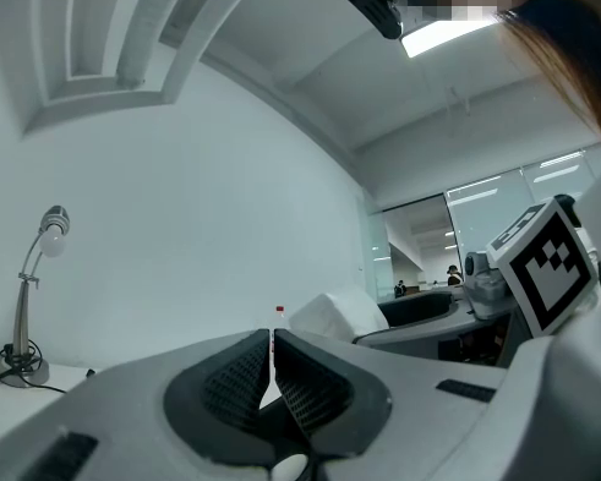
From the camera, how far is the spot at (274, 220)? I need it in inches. 39.7
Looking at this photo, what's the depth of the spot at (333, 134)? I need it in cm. 243.4
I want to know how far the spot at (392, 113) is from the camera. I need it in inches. 91.1
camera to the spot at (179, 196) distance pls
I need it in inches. 24.3
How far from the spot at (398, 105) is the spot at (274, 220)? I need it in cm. 266.1
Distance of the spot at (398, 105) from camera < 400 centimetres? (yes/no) Yes.
